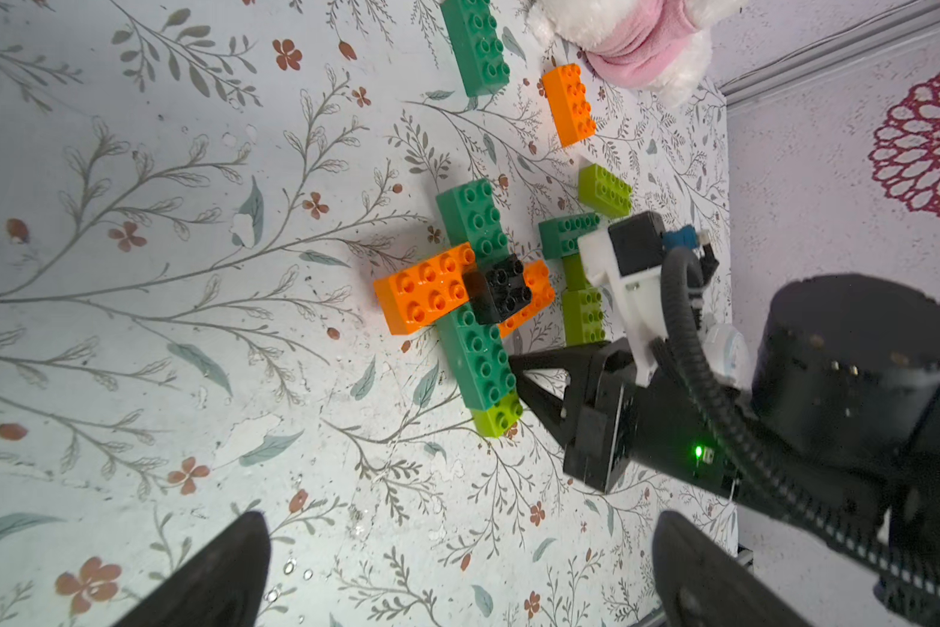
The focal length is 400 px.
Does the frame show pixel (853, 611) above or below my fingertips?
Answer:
Pixel (853, 611) appears below the fingertips in the frame.
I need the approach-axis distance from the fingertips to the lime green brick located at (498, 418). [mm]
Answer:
151 mm along the approach axis.
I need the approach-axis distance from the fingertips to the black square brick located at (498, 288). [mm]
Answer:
164 mm along the approach axis.
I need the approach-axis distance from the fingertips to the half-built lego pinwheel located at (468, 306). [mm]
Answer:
165 mm along the approach axis.
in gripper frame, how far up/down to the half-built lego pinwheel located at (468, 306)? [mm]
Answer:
It's 30 mm down in the gripper's frame.
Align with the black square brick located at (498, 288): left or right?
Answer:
Right for the black square brick located at (498, 288).
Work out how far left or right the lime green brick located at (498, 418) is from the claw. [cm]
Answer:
Close to 2.2 cm to the right.
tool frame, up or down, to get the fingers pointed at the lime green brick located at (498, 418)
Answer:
It's down in the gripper's frame.
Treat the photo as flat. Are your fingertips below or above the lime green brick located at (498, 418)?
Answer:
In the photo, the fingertips are below the lime green brick located at (498, 418).
